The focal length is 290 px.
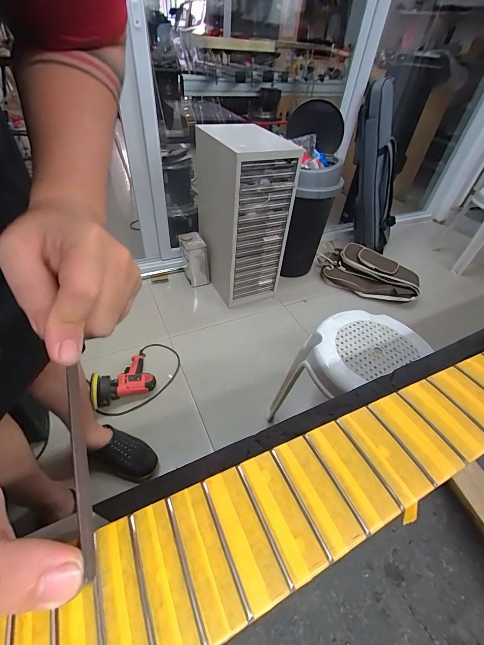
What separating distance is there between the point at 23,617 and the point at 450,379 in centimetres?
23.9

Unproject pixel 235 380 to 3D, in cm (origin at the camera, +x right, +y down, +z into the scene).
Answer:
(-3.3, 27.6, 136.9)

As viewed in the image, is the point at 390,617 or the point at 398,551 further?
the point at 398,551

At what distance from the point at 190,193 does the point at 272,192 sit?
2.279 ft

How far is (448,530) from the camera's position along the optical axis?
186 millimetres

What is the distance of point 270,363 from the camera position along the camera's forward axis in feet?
4.473

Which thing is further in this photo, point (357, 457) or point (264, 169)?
point (264, 169)

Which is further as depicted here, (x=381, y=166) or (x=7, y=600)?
(x=381, y=166)

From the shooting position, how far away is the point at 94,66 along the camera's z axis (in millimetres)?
301

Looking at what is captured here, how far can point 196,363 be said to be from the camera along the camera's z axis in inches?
58.27

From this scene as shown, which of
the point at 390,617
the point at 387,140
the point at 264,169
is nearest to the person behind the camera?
the point at 390,617

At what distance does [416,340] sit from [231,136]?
48.82 inches

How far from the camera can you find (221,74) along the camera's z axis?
4.657 feet

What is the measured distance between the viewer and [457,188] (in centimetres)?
225.6

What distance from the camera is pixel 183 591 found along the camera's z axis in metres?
0.110

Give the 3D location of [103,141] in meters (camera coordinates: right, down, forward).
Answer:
(-0.148, -0.195, 0.311)

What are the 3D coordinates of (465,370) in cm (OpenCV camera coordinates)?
(14.9, 3.2, 19.3)

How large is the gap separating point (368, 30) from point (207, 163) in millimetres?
970

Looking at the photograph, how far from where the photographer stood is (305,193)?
127.5 cm

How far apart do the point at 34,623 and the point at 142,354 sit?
115.1cm

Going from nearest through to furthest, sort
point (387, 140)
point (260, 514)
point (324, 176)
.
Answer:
point (260, 514) < point (324, 176) < point (387, 140)

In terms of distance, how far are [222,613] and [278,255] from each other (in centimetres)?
135.6

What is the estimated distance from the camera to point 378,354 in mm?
720
